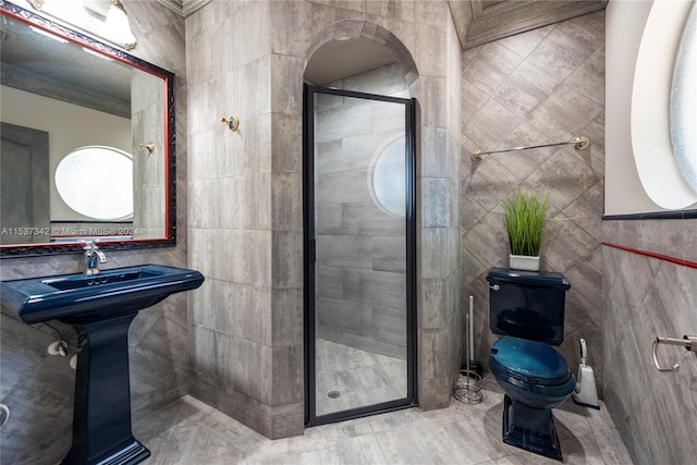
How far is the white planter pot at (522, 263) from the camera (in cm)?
214.5
